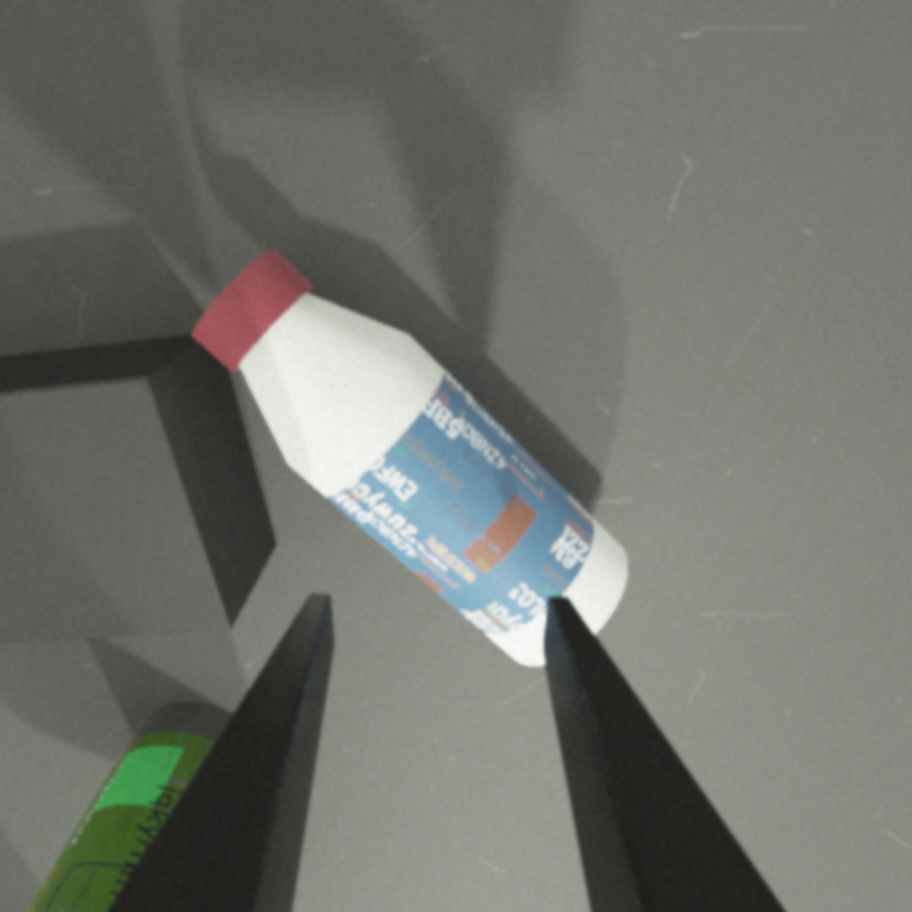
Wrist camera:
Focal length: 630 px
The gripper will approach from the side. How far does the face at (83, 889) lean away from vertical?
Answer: 0 degrees
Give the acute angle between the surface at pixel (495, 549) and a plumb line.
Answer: 74 degrees
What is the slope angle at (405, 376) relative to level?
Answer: 58 degrees
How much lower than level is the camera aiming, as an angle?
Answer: 65 degrees
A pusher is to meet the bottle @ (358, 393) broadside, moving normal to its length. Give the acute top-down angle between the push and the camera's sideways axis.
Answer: 49 degrees
